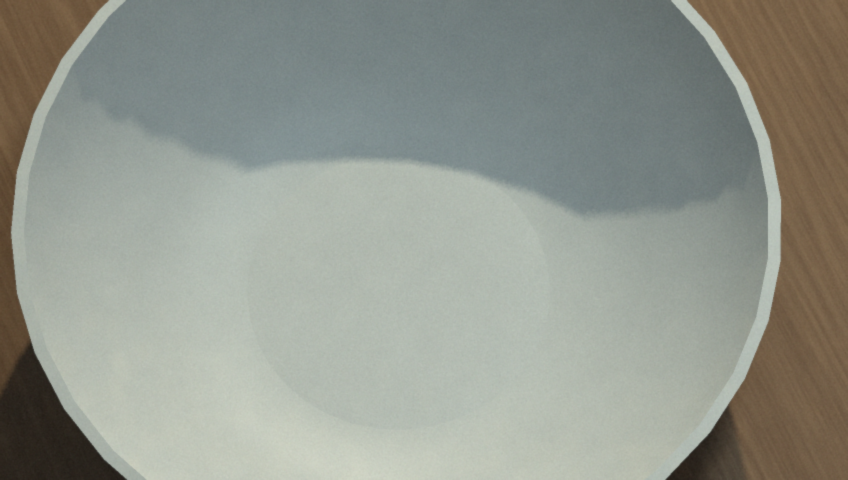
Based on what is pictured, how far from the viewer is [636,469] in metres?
0.91

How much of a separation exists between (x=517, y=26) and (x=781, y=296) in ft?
0.31

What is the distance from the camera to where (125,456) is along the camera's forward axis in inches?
35.35

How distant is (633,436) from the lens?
0.92m

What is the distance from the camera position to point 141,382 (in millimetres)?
931

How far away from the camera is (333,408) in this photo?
943 millimetres

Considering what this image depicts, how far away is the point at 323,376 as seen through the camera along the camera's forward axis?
0.95 metres

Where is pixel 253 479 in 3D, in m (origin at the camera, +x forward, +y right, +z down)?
(0.924, -0.041, 0.057)

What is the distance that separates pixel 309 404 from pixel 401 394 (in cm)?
2.3

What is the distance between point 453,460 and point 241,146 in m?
0.10

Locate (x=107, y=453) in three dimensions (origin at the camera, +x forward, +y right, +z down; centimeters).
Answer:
(89.2, -7.3, 4.9)

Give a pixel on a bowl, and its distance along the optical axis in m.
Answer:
(396, 238), 0.962 m

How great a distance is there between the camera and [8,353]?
95.4 cm

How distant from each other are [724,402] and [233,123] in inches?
6.01

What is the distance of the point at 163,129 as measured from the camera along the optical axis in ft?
3.15
